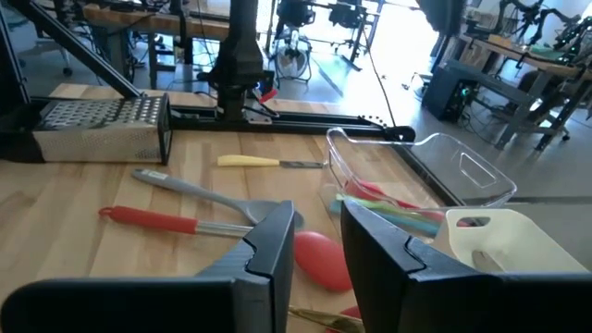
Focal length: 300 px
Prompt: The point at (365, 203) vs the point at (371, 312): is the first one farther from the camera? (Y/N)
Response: Y.

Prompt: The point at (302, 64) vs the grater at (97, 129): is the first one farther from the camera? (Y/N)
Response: Y.

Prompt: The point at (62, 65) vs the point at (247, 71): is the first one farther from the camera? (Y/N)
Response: Y.

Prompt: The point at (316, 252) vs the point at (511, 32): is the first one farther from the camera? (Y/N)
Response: N.

